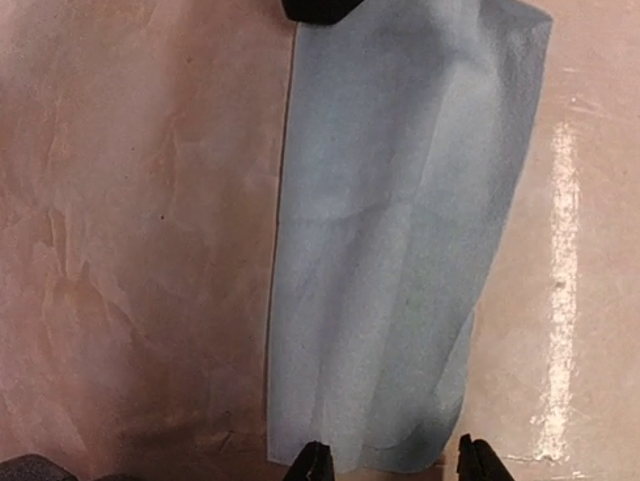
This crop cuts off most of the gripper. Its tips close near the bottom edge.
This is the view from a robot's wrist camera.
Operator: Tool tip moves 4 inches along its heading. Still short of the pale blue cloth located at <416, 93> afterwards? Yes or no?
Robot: No.
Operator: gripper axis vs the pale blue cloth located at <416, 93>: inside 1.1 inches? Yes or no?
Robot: No.
